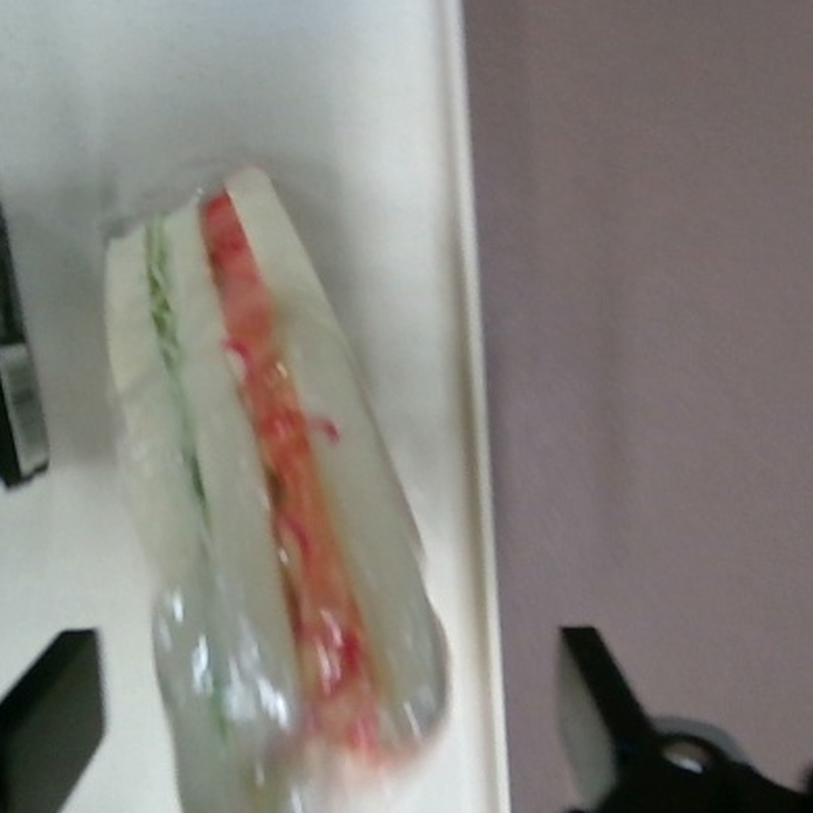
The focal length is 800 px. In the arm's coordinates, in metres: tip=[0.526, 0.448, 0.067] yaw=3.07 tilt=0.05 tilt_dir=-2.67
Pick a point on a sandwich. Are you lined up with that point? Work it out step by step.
Sandwich: at (271, 552)
Spot straight below the gripper: (337, 638)
Gap right in the picture ≈ -0.011 m
Gap up in the picture ≈ 0.022 m
Picture right, in the arm's axes = (cos(yaw), sin(yaw)) = (cos(3.07), sin(3.07)) = (-0.997, 0.072)
Picture up, in the arm's axes = (-sin(yaw), cos(yaw)) = (-0.072, -0.997)
Move = gap right × picture right + gap up × picture up = -0.011 × (-0.997, 0.072) + 0.022 × (-0.072, -0.997) = (0.009, -0.023) m
New position = tip + move = (0.526, 0.448) + (0.009, -0.023) = (0.535, 0.425) m
Length of the move = √(0.009² + (-0.023)²) = 0.025 m
Lined up (within 0.02 m)? 0.025 ≥ 0.02, so no
